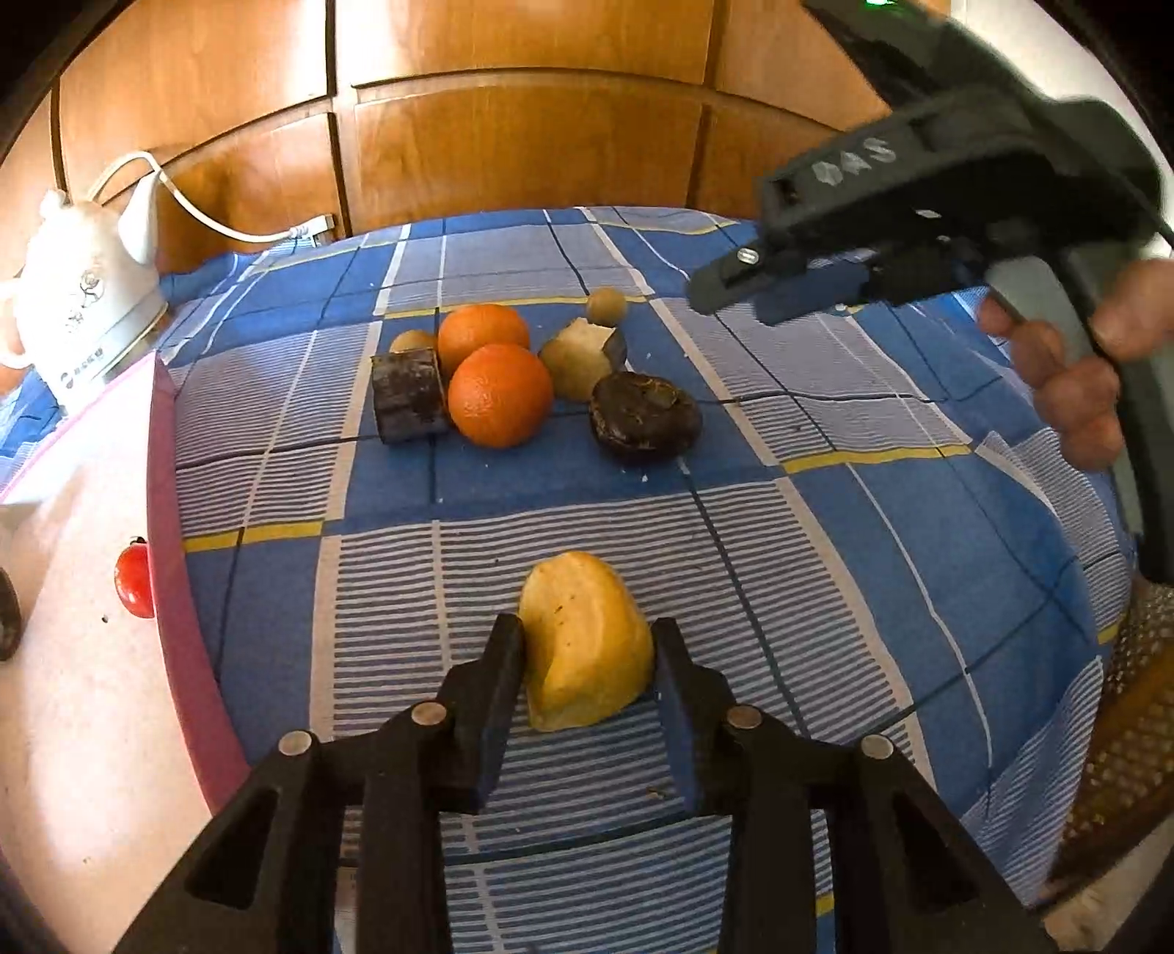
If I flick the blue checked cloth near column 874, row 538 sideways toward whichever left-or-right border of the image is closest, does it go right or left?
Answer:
right
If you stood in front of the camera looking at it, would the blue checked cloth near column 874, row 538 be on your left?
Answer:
yes
